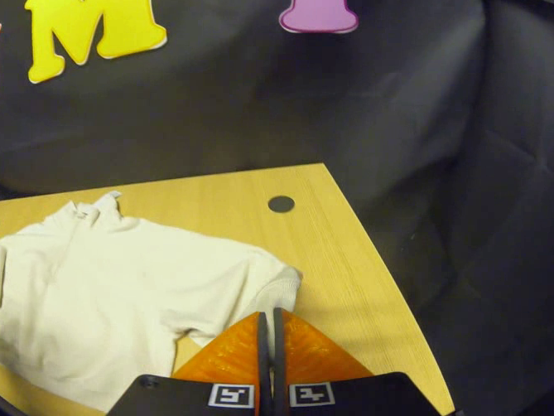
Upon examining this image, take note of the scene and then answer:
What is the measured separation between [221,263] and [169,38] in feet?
1.559

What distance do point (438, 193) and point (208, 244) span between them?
0.620 metres

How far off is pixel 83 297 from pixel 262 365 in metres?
0.417

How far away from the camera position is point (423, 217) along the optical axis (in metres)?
0.720

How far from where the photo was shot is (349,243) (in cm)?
47.3

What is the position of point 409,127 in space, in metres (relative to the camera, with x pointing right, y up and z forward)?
(0.315, 0.211, 0.543)

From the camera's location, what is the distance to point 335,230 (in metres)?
0.500

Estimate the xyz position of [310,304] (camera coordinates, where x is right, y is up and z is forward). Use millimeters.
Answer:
(51, -165, 372)

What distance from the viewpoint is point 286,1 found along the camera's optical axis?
341 millimetres

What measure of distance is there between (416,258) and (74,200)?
3.432 ft

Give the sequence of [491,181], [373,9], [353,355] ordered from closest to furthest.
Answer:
[353,355] < [373,9] < [491,181]

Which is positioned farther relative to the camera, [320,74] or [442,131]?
[442,131]

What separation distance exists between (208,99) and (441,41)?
0.540 metres

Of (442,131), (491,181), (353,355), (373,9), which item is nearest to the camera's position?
(353,355)

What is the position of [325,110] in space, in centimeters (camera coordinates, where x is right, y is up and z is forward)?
(10.8, 23.8, 53.3)

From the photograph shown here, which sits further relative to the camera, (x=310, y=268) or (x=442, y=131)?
(x=442, y=131)

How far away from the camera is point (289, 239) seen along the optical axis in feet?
1.581

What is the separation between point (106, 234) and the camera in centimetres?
45.6

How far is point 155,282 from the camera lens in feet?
1.236

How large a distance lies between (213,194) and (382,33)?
0.548 metres

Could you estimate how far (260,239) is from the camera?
482 millimetres

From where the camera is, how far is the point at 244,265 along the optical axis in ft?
1.378

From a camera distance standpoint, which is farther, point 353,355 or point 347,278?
point 347,278
